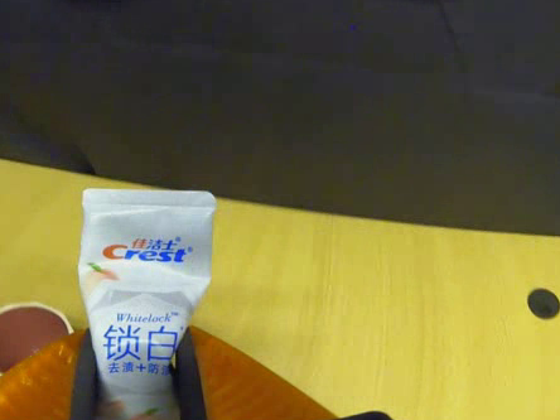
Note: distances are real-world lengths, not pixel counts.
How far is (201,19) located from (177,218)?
0.280 meters

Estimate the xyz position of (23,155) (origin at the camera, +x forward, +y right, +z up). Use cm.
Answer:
(53.2, -39.5, 9.0)

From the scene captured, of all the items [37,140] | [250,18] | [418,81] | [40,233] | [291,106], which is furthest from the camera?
[37,140]

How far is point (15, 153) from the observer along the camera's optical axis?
1.738ft

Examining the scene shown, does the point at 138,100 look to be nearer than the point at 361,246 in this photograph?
Yes

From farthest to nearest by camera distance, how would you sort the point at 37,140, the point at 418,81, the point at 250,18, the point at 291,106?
the point at 37,140, the point at 291,106, the point at 418,81, the point at 250,18

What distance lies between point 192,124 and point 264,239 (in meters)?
0.180

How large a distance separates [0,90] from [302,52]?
385 millimetres

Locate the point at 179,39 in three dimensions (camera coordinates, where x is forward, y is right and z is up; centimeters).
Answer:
(33.9, -8.6, 18.0)

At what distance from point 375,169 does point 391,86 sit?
122 millimetres

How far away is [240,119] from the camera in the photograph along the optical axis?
42.1cm

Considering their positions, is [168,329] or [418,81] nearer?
[168,329]

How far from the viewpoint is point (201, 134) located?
0.446 metres

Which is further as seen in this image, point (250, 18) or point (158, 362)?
point (250, 18)

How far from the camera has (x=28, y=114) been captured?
1.458ft

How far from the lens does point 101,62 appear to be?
1.193ft

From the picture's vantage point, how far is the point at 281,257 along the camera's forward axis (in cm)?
47.7

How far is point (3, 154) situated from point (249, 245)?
0.435m

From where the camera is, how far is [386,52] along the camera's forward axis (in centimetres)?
34.2

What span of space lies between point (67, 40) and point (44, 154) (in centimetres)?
25.1

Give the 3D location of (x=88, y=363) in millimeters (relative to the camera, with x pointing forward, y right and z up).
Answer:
(112, -56, -59)

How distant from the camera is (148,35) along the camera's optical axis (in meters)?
0.336

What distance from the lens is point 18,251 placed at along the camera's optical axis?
0.415m
